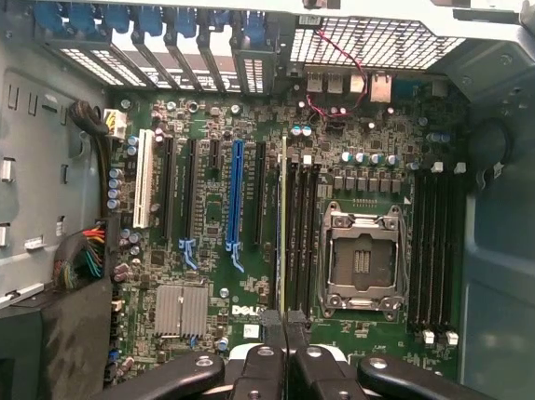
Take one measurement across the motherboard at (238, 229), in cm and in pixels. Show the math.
Actual size ≈ 29.7 cm
Endpoints: (121, 230), (453, 229)
Size in the image = √((453 - 121)² + (230 - 229)²) = 332 px
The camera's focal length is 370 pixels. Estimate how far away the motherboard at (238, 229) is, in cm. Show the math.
Depth = focal length × actual size / size in the image = 370 × 29.7 / 332 = 33.1 cm
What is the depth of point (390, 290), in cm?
32.4
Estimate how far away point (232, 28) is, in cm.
22.3
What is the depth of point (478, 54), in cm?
24.2
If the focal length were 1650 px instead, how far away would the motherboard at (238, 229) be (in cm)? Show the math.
Depth = focal length × actual size / size in the image = 1650 × 29.7 / 332 = 147.6 cm
